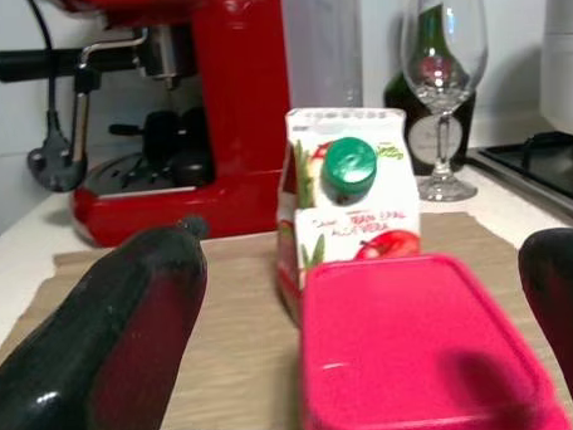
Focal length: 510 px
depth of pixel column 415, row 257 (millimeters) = 196
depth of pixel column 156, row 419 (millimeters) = 82
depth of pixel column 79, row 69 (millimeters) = 392
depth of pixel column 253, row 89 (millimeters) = 388
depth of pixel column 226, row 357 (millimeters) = 252
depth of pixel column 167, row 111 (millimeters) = 566
